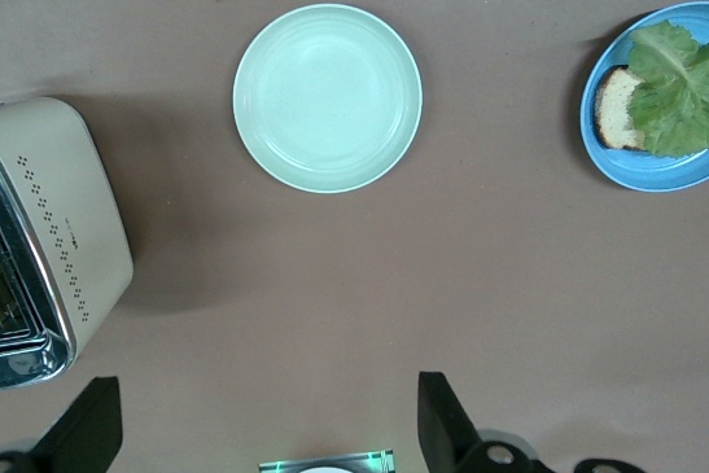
(1) Quick one: is the pale mint-green plate at (328, 84) under 15 centimetres wide? (yes/no)
Solution: No.
(2) Give me the depth of the blue plate at (639, 170). Report lengths in cm. Round it. Say it as you would aloud.
Solution: Fifty-six centimetres.
(3) Tell me which of the toaster and the pale mint-green plate at (328, 84) is more distant from the lens.
Solution: The pale mint-green plate.
